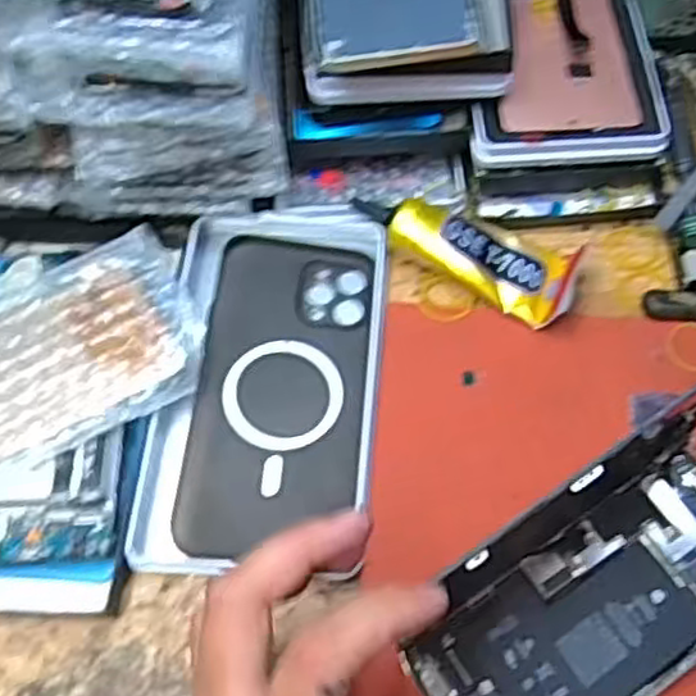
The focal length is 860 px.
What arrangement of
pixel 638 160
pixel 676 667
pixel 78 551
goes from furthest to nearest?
pixel 638 160
pixel 78 551
pixel 676 667

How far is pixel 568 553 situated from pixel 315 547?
0.443 ft

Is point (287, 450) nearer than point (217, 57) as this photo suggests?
No

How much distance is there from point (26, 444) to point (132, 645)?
0.318ft

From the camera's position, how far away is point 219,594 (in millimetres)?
276

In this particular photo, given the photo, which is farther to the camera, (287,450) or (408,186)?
(408,186)

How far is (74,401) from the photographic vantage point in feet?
1.291

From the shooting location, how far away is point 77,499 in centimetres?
38.4

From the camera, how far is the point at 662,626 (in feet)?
1.131

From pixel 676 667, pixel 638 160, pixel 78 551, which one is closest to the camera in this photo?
pixel 676 667

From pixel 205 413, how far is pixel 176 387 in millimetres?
18

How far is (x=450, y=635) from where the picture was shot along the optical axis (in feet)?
1.160

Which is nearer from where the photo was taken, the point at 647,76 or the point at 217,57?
the point at 217,57

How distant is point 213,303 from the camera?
42.2 centimetres

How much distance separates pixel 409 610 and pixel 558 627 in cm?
11.6

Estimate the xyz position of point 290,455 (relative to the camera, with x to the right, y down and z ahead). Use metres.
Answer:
(-0.026, 0.049, 0.398)

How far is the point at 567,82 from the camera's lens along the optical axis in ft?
1.430

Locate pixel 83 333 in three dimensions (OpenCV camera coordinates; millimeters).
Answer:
(-120, -6, 408)

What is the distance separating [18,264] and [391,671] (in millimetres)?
268

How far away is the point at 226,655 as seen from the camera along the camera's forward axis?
0.270 meters

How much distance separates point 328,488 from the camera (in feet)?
1.284

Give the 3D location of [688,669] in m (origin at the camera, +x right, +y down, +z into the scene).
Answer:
(0.139, 0.132, 0.339)

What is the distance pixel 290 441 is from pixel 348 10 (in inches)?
8.02
